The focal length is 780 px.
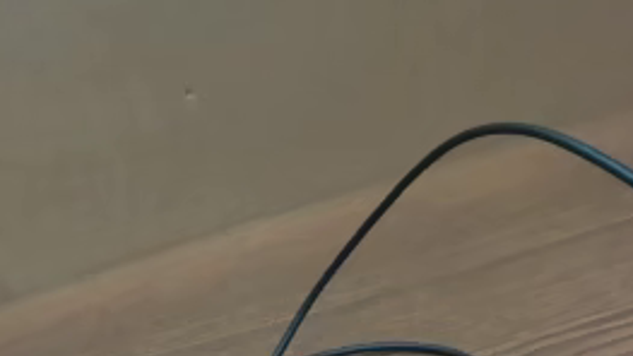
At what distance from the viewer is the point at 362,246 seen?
1.838 ft

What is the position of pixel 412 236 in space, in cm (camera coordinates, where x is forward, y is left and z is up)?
(55.4, -6.5, -4.2)

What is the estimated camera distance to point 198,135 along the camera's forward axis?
62.0cm

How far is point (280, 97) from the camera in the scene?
0.623 meters

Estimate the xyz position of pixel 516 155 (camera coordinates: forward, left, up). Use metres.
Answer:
(0.636, -0.153, 0.016)

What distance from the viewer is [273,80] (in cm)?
61.8

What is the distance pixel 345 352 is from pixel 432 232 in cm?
14.0

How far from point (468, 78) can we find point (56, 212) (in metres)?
0.348

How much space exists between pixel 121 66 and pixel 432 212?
0.258 m

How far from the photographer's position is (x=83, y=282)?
622 mm

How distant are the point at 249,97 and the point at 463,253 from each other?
21.1 cm

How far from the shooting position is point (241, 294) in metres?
0.538

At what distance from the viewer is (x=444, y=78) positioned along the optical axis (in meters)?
0.644

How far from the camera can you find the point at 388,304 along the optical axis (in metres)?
0.484

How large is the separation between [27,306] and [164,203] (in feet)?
0.460

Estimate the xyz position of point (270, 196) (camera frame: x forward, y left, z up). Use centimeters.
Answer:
(64.6, 3.9, -1.6)

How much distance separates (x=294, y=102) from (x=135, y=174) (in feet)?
0.456

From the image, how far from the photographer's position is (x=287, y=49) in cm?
61.3
